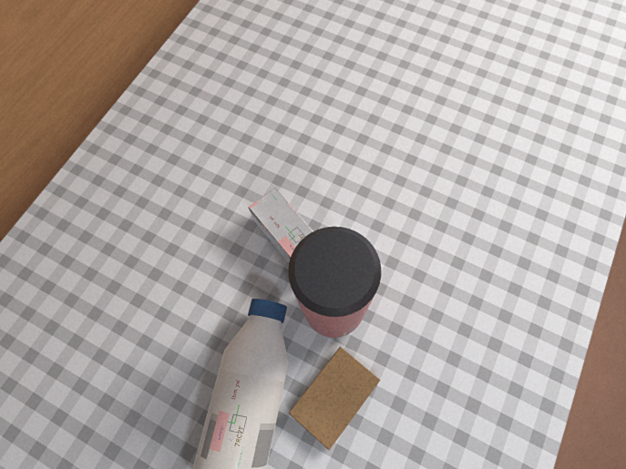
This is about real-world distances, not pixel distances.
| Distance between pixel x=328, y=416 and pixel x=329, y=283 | 0.144 m |
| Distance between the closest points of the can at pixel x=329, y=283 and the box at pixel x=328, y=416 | 0.008 m |
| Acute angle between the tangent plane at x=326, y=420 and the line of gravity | 90° |
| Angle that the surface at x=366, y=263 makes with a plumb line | 90° |
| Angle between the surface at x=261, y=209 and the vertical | 90° |
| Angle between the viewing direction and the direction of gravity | 20° |
